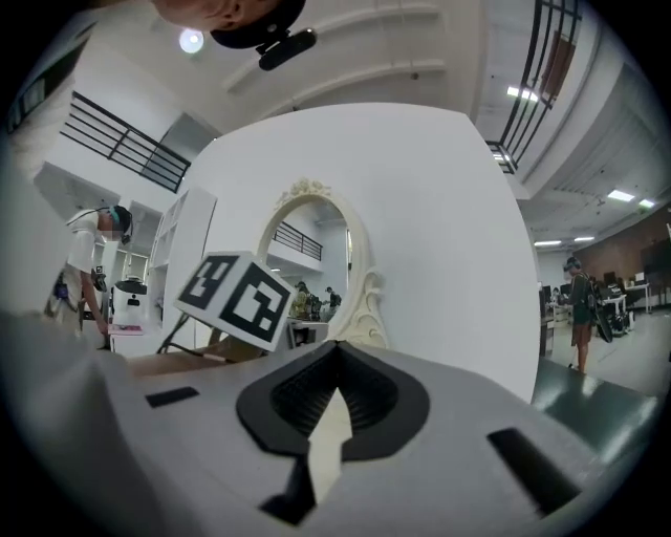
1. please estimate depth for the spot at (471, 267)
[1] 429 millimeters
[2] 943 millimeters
1
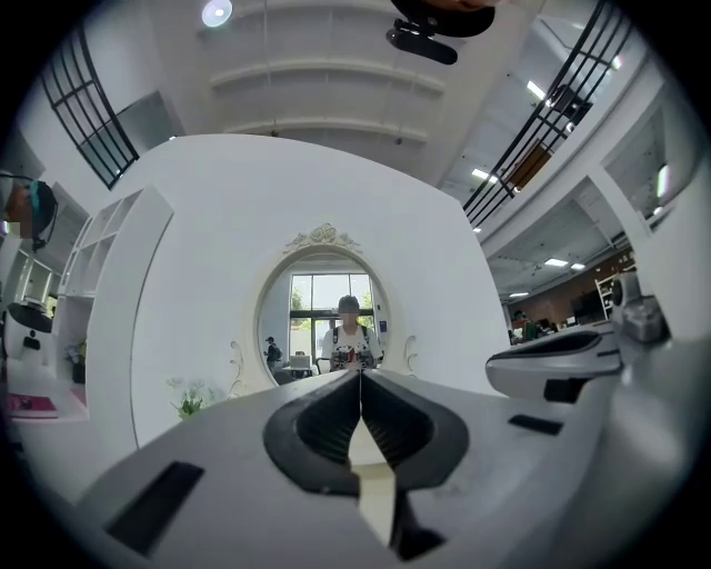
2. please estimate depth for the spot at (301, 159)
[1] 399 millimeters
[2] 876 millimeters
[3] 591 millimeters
2
